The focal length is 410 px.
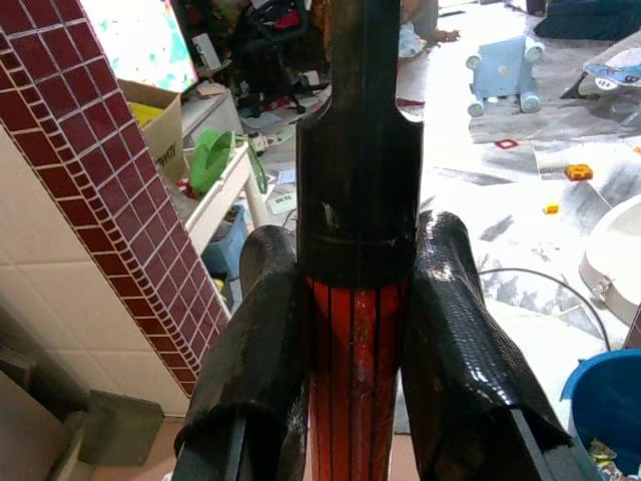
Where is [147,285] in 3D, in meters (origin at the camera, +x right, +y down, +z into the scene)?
(-0.289, 0.075, 0.673)

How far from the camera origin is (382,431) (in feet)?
0.307

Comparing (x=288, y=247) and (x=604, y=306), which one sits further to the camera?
(x=604, y=306)

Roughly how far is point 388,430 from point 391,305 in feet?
0.130

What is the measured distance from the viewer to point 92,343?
81.7 centimetres

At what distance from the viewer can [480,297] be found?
0.229ft

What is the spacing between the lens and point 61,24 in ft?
1.760

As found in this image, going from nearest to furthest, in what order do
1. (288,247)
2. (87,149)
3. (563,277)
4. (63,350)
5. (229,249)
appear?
1. (288,247)
2. (87,149)
3. (63,350)
4. (563,277)
5. (229,249)

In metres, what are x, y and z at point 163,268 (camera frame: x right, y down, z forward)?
(-0.279, 0.050, 0.717)

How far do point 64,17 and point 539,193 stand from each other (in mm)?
1354

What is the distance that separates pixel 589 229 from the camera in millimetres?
1173

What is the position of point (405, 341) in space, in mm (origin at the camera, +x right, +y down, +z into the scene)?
(16, 20, 79)

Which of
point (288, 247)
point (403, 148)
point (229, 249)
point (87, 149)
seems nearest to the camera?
point (403, 148)

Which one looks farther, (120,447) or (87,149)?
(120,447)

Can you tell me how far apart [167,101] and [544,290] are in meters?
1.119

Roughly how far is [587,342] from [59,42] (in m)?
1.121

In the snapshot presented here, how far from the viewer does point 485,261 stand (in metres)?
1.165

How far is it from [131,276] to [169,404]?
408 mm

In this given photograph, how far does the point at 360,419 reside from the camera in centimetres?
9.0

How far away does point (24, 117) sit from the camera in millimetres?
506

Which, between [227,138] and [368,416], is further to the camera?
[227,138]

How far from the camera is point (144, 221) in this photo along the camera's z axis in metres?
0.673

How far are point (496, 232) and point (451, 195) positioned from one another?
25.8 cm
